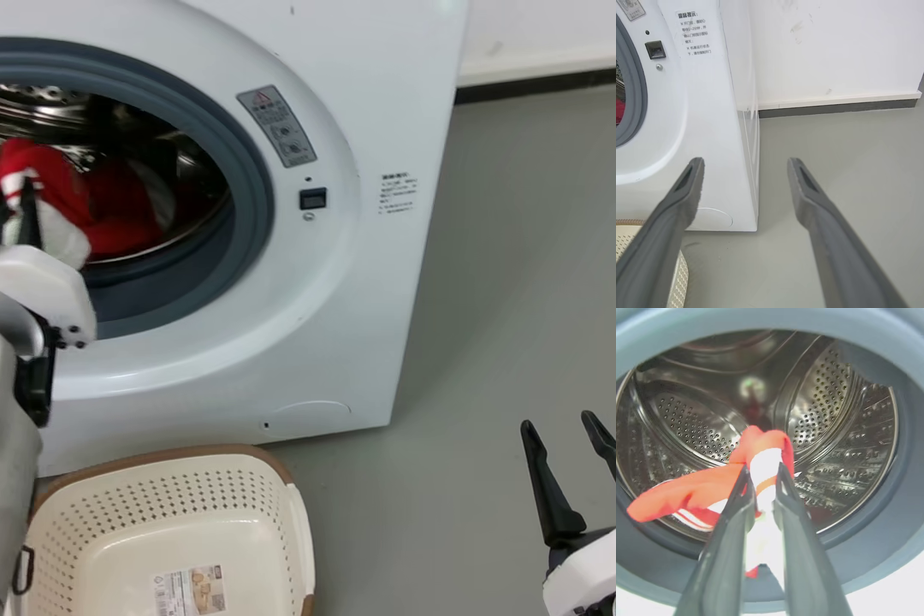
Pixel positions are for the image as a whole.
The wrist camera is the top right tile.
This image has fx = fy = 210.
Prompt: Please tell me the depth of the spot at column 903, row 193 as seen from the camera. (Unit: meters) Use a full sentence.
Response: The spot at column 903, row 193 appears at a camera distance of 0.653 meters.

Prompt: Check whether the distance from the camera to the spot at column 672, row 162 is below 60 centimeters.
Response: Yes

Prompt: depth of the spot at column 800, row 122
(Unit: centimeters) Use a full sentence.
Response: Seen from the camera, the spot at column 800, row 122 lies at a depth of 95.7 centimeters.

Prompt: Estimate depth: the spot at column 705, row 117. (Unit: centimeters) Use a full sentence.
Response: From where the picture was taken, the spot at column 705, row 117 is about 31.0 centimeters away.

